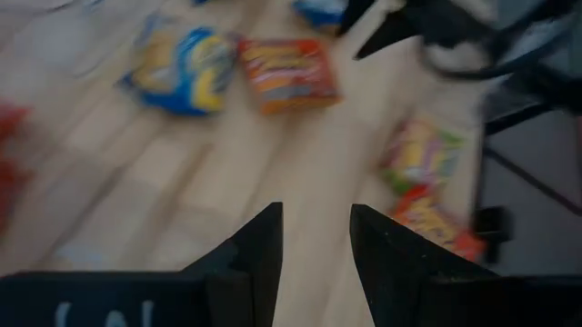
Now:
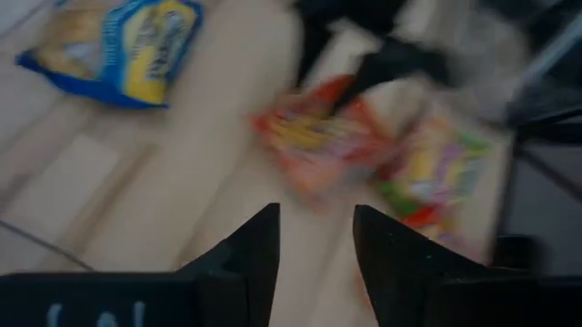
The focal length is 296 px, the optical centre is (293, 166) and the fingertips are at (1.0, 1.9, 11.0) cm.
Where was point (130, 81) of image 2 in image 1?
[195, 95]
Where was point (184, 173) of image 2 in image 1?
[233, 165]
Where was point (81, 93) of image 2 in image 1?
[158, 105]
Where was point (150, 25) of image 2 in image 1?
[206, 54]
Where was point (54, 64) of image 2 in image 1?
[143, 84]
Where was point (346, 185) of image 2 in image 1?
[355, 172]
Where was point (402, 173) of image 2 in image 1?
[397, 161]
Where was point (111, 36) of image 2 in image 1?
[180, 63]
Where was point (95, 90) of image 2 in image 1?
[169, 102]
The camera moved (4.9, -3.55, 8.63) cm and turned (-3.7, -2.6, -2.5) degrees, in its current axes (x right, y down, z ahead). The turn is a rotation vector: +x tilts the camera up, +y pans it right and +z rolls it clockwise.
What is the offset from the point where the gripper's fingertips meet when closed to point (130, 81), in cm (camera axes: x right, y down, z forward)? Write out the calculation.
In image 1: (195, 95)
Lens distortion: small
Corrected for the turn = (195, 95) rotated by (3.7, 2.6, 2.5) degrees = (212, 72)
Shift in x = 212 - 130 = 82 px
Pixels from centre = 212 - 293 = -81 px
Depth = (focal length * move right - pixels from centre * move ahead) / shift = (296 * 4.9 - (-81) * 8.63) / 82 = (1450.4 - (-699.03)) / 82 = 2149.43 / 82 = 26.2 cm
Right of the camera ~ -14.6 cm
Down from the camera ~ -7.7 cm
Offset = (right, down, depth) - fingertips = (-14.6, -7.7, 26.2) - (1.0, 1.9, 11.0) = (-15.6, -9.6, 15.2) cm
Would the fingertips close on that exact spot? no
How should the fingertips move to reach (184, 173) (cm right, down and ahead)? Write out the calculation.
In image 1: (233, 165)
Lens distortion: small
Corrected for the turn = (233, 165) rotated by (3.7, 2.6, 2.5) degrees = (247, 144)
Shift in x = 247 - 184 = 63 px
Pixels from centre = 247 - 293 = -46 px
Depth = (focal length * move right - pixels from centre * move ahead) / shift = (296 * 4.9 - (-46) * 8.63) / 63 = (1450.4 - (-396.98)) / 63 = 1847.38 / 63 = 29.3 cm
Right of the camera = (x - centre x) * depth / focal length = (184 - 293) * 29.3 / 296 = -10.8 cm
Down from the camera = (y - centre y) * depth / focal length = (173 - 166) * 29.3 / 296 = 0.7 cm
Offset = (right, down, depth) - fingertips = (-10.8, 0.7, 29.3) - (1.0, 1.9, 11.0) = (-11.8, -1.2, 18.3) cm
Would the fingertips close on that exact spot? no
